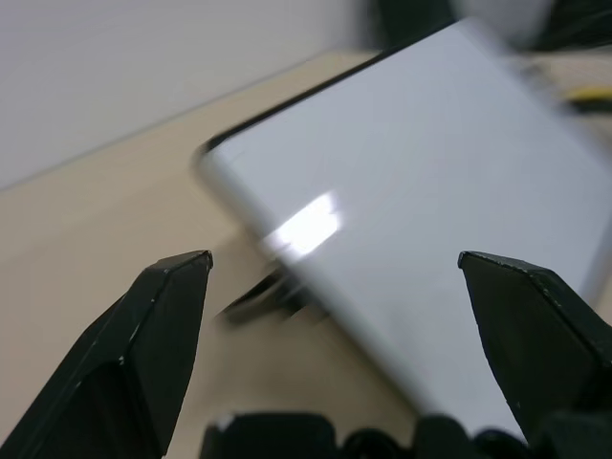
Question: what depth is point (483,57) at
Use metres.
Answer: 0.269

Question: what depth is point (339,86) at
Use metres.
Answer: 0.209

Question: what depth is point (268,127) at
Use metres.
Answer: 0.180

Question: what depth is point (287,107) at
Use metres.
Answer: 0.193

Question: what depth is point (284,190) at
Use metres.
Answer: 0.170

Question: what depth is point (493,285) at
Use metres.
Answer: 0.086

